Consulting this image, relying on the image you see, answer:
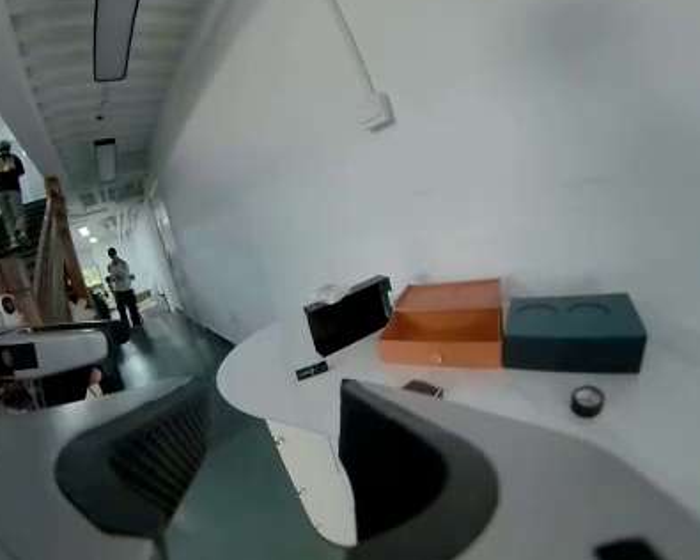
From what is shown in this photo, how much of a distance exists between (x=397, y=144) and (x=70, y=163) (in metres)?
3.691

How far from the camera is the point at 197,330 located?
3108mm

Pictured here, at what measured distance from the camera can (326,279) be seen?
1163 millimetres

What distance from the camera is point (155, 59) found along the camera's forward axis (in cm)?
122.9

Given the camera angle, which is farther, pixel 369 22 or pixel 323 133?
pixel 323 133

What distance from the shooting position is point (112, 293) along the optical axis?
9.879ft

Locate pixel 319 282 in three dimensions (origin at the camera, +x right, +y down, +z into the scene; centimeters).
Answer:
(-13.1, 1.3, 120.2)

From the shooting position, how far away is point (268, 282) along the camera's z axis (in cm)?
153.6

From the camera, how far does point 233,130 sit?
122.6 cm

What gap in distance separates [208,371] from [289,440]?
195.8 centimetres

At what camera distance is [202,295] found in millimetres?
2659

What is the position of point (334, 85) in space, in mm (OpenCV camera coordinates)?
(-21, -635, 770)

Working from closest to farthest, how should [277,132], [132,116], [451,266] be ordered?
[451,266], [277,132], [132,116]

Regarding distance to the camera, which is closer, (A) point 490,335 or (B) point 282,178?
(A) point 490,335

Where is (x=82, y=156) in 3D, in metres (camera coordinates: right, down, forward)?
(-2.998, -1.424, 1.914)

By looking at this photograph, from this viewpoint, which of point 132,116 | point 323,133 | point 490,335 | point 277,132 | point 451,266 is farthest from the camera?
point 132,116

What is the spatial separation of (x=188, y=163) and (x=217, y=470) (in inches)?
84.94

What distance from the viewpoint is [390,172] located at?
0.789 metres

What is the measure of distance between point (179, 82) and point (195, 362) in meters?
2.547

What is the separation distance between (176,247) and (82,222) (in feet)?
6.055

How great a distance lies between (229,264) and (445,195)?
1619 mm

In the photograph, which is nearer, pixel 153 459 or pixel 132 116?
pixel 153 459

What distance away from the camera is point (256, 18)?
808 millimetres
